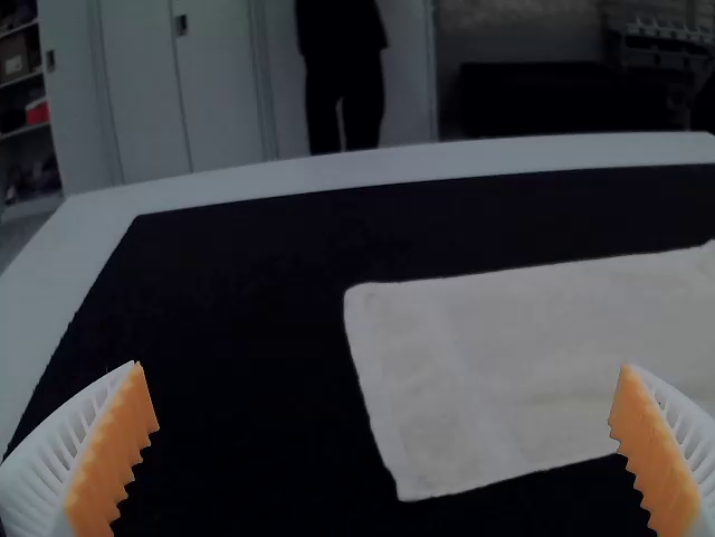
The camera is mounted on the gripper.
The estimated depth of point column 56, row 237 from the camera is 32 inches.
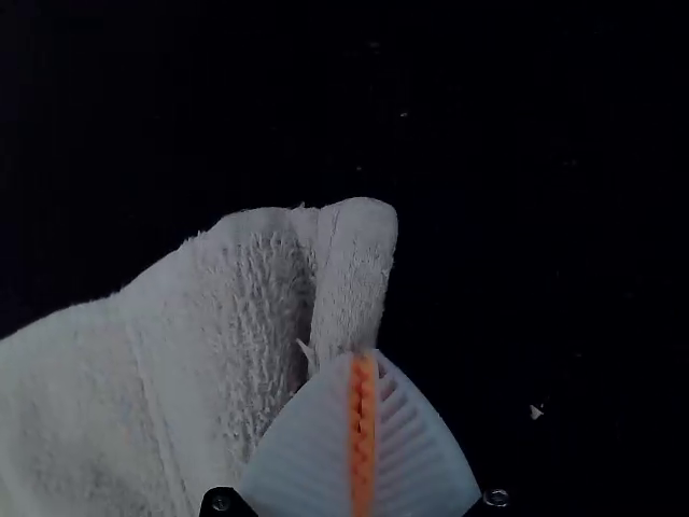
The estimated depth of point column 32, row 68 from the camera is 8 inches.
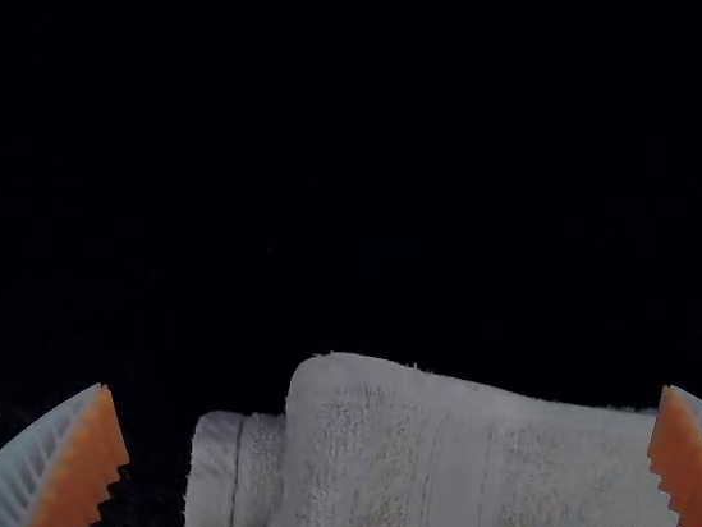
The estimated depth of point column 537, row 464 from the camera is 8 inches.
